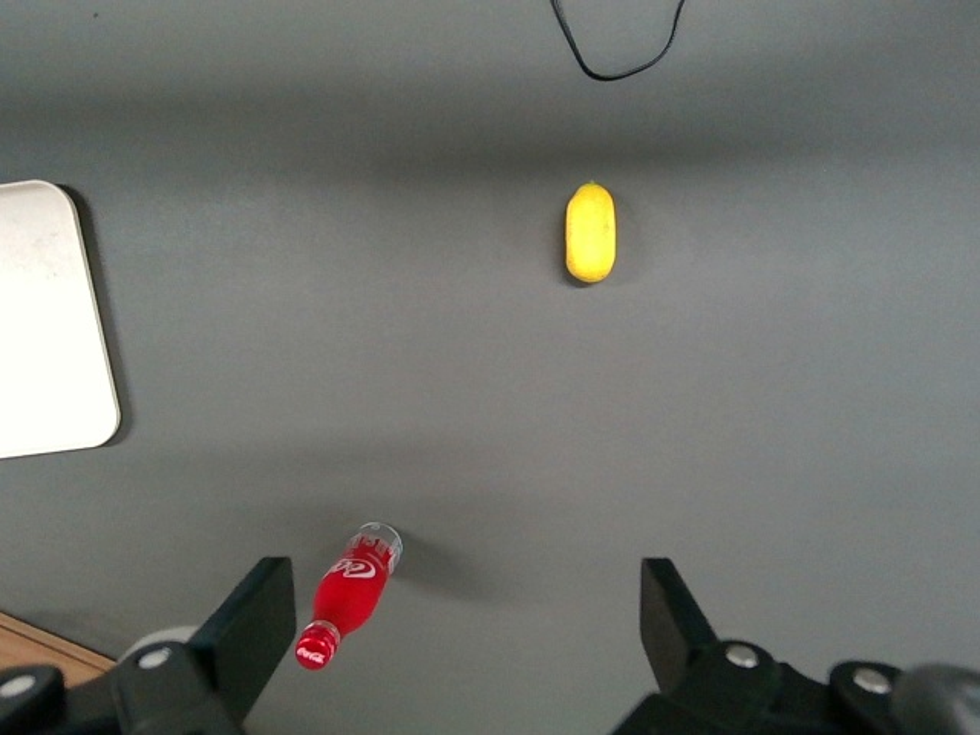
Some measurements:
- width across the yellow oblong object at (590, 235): 4 cm.
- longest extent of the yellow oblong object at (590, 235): 9 cm.
